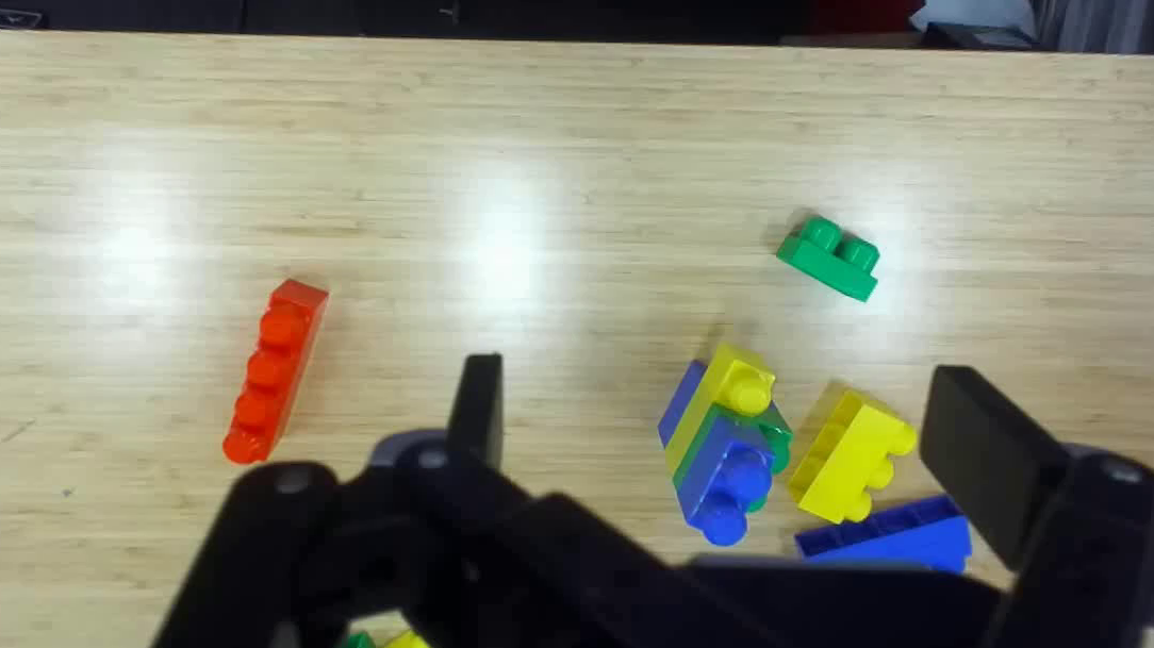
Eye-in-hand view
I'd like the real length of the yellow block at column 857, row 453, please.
96 millimeters
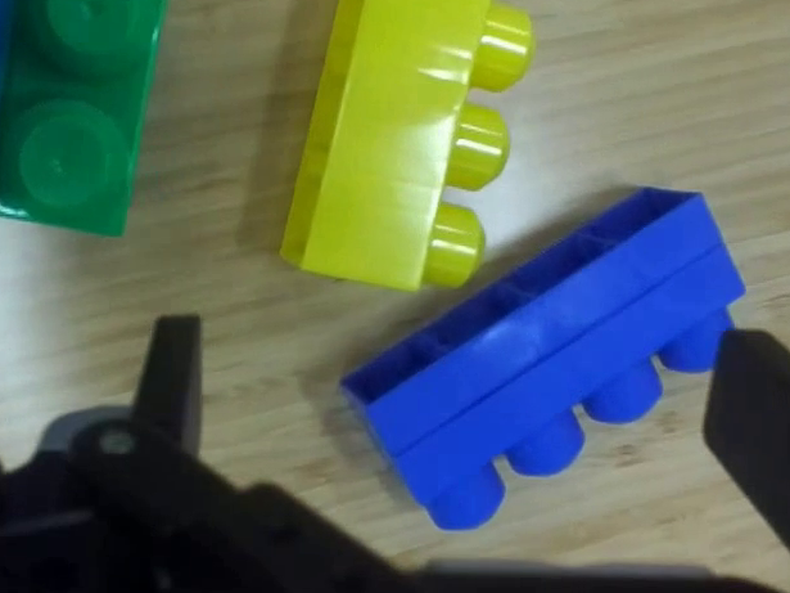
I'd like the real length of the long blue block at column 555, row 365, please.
122 millimeters
